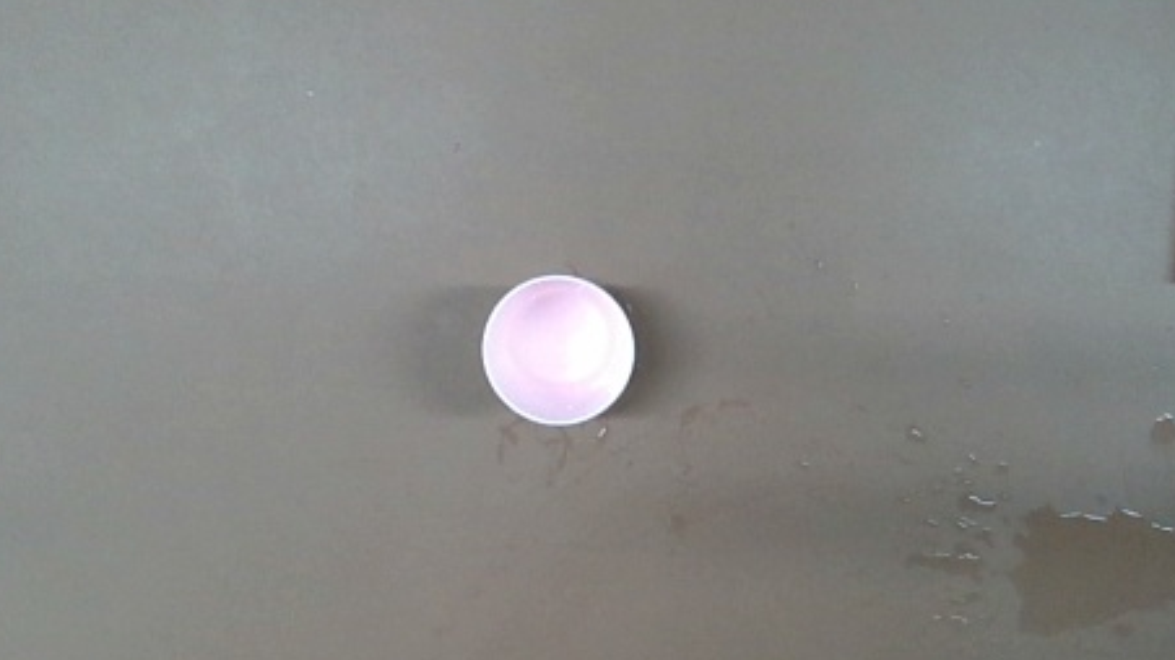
<question>check: width of the pink cup < 10 cm?</question>
<answer>Yes</answer>
<question>From this vantage point, how far off is the pink cup? Use cm.</question>
<answer>58 cm</answer>
